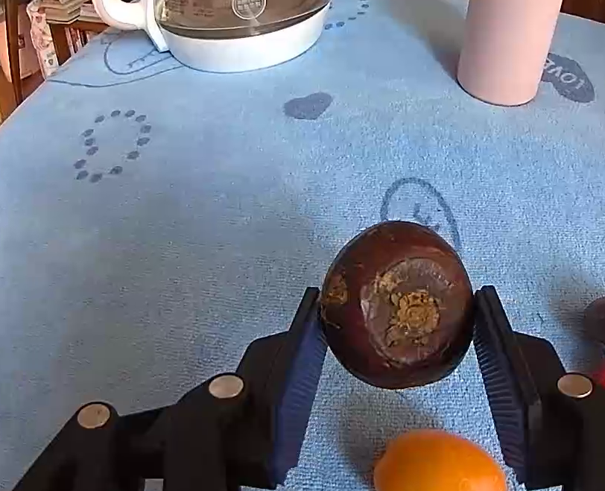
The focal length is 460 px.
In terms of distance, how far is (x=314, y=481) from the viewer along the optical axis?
152mm

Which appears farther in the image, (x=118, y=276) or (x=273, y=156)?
(x=273, y=156)

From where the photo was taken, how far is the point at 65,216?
0.751ft

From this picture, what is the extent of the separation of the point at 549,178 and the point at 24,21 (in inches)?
87.05

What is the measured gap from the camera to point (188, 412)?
76 millimetres

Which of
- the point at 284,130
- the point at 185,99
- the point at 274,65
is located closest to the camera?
the point at 284,130

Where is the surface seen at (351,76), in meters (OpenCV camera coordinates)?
(0.033, -0.120, 0.310)

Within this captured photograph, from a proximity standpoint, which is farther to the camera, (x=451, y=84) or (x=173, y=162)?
(x=451, y=84)

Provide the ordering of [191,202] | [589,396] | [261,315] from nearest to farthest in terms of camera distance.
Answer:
[589,396] < [261,315] < [191,202]

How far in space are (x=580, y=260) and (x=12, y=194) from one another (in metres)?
0.322

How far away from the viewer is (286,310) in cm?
19.7

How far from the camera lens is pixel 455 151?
256mm

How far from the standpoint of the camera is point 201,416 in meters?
0.075

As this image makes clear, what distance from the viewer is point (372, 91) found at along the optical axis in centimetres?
29.7

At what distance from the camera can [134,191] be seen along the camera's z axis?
24.0 centimetres

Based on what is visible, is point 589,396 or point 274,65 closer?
point 589,396

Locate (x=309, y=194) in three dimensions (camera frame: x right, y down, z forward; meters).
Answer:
(0.004, -0.026, 0.238)

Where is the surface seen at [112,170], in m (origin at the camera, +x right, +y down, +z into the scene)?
(-0.113, -0.040, 0.250)

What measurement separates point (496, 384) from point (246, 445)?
0.178 feet

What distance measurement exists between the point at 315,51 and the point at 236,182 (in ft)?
0.513

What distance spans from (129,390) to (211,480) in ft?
0.427

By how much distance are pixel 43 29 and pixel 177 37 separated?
5.877ft

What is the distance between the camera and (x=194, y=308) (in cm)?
19.9
